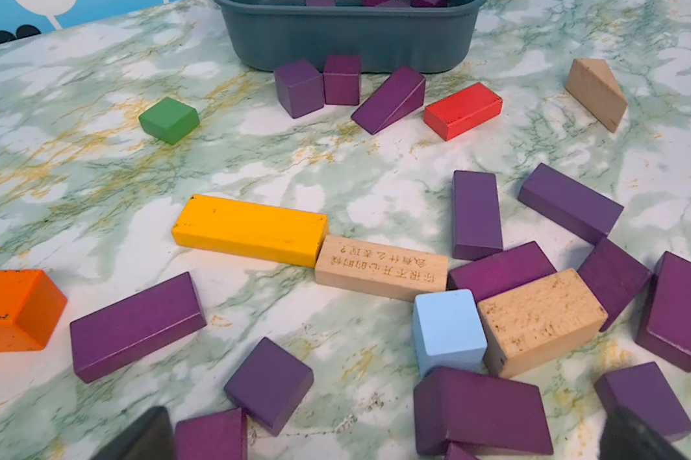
Along its longest axis, the yellow bar near column 256, row 231 measures ninety-one millimetres.
For the yellow bar near column 256, row 231, the width is thirty-two millimetres.
To fit around the long purple bar near column 130, row 328, the fingers should spread thirty-one millimetres.
Seen from the camera, the yellow bar near column 256, row 231 lies at a depth of two hundred sixty-six millimetres.
The light-blue cube is roughly thirty-three millimetres across.
